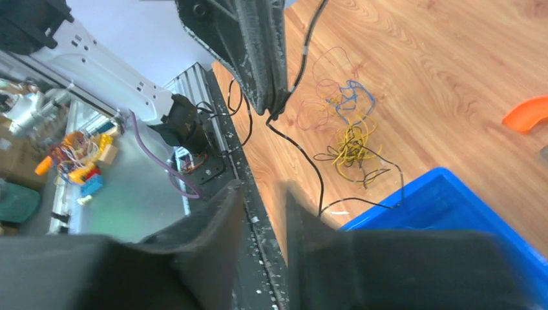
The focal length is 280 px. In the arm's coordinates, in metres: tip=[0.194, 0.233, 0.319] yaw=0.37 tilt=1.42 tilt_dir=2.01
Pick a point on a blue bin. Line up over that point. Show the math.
Blue bin: pixel (442, 206)
Spot straight below the gripper: (361, 266)
Offset right in the picture ≈ 0.119 m
Offset up in the picture ≈ 0.066 m
Picture right, in the arm's axes = (cos(yaw), sin(yaw)) = (cos(0.37), sin(0.37)) = (0.932, 0.362)
Picture up, in the arm's axes = (-sin(yaw), cos(yaw)) = (-0.362, 0.932)
Move = offset right × picture right + offset up × picture up = 0.119 × (0.932, 0.362) + 0.066 × (-0.362, 0.932) = (0.087, 0.105) m
Target = tip + move = (0.194, 0.233) + (0.087, 0.105) = (0.281, 0.338) m
Distance to move = √(0.087² + 0.105²) = 0.136 m
Lined up before the move (within 0.02 m)? 0.136 ≥ 0.02, so no
